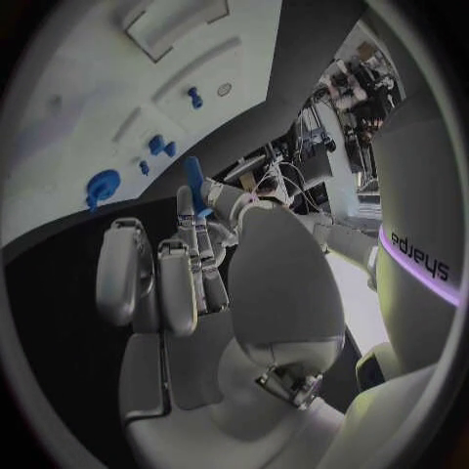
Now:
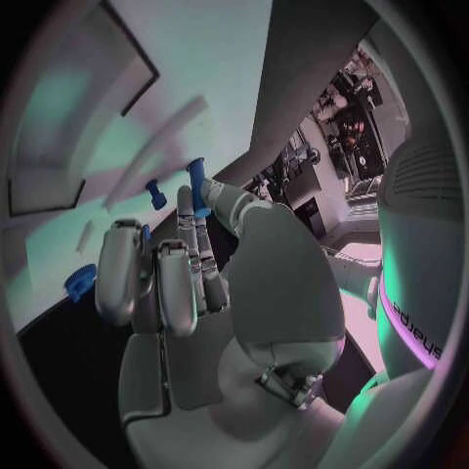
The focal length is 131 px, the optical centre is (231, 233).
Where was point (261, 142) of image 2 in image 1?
[276, 99]
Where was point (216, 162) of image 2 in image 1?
[238, 102]
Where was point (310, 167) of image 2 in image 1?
[323, 152]
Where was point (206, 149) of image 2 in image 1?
[234, 84]
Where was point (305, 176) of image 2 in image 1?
[318, 159]
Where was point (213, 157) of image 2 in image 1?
[237, 95]
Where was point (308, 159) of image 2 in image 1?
[322, 143]
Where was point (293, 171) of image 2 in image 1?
[306, 152]
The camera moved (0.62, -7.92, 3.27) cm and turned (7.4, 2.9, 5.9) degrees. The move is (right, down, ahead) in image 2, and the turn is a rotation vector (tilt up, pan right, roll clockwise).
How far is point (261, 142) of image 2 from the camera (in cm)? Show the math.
Match in image 1: (276, 99)
Lens distortion: too large to triangulate
Estimated depth ≈ 23.8 cm
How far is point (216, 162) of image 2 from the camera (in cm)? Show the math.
Match in image 1: (238, 102)
Lens distortion: too large to triangulate
Estimated depth ≈ 18.1 cm
